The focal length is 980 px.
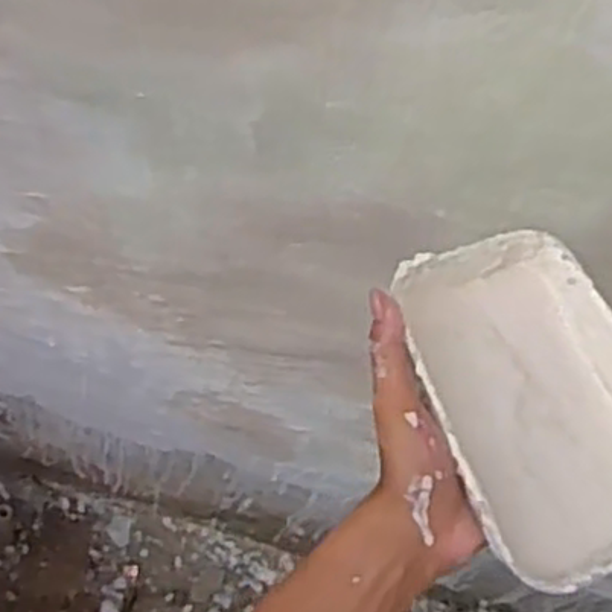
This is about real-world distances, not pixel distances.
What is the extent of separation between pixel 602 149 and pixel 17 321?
655mm

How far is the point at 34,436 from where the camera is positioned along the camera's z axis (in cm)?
139.5

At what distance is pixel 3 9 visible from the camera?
23.07 inches

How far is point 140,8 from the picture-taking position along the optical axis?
1.883 ft

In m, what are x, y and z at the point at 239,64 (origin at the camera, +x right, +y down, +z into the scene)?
(-0.042, -0.149, 0.604)

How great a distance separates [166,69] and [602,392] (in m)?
0.323

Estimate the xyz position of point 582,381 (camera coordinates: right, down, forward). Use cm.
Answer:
(14.6, 4.1, 55.9)

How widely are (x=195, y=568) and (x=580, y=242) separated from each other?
111.9 centimetres

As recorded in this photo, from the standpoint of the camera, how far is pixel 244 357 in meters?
1.005

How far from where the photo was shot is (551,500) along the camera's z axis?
51.4 cm

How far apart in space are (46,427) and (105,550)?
1.121ft

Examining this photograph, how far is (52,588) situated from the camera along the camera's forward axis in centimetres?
156.7

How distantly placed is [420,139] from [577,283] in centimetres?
14.1

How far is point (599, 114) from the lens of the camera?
1.918 feet

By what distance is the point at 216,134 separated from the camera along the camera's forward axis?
659 mm

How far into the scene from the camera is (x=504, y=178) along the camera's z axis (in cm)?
65.5

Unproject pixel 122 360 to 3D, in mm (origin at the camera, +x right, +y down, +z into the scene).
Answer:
(-211, 62, 1102)
